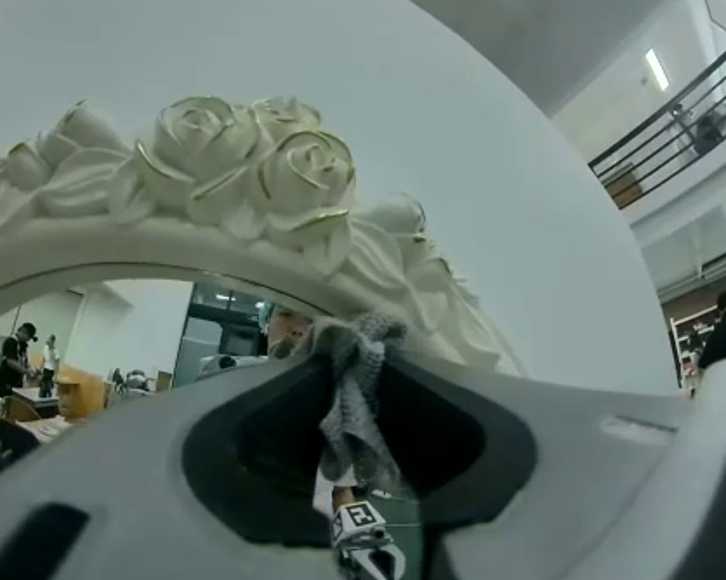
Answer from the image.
How far is the small grey cloth @ x=358, y=398 away from the spot at x=150, y=210? Answer in a sentence.
Answer:
The small grey cloth @ x=358, y=398 and the spot at x=150, y=210 sit about 0.107m from each other.
Would the spot at x=417, y=296 be farther from the viewpoint than the spot at x=282, y=257? (Y/N)
Answer:
Y
I want to know how far the small grey cloth @ x=358, y=398 is from the camera. Answer in a sentence.
Answer:
The small grey cloth @ x=358, y=398 lies at roughly 0.090m from the camera.
The spot at x=379, y=247 — depth? Tell me briefly.
Answer:
The spot at x=379, y=247 sits 0.122m from the camera.
When you look at this picture and think about how far things are from the camera, which would you say is nearer, the spot at x=391, y=264 or the spot at x=297, y=181? Answer in a sentence.
Answer:
Of the spot at x=391, y=264 and the spot at x=297, y=181, the lower depth value goes to the spot at x=297, y=181.
i need the depth for the spot at x=343, y=165
Tell me briefly.
Answer:
The depth of the spot at x=343, y=165 is 0.108m.
What's the camera depth reading for the spot at x=150, y=210? Tell me briefly.
Answer:
Measured from the camera, the spot at x=150, y=210 is 0.083m away.
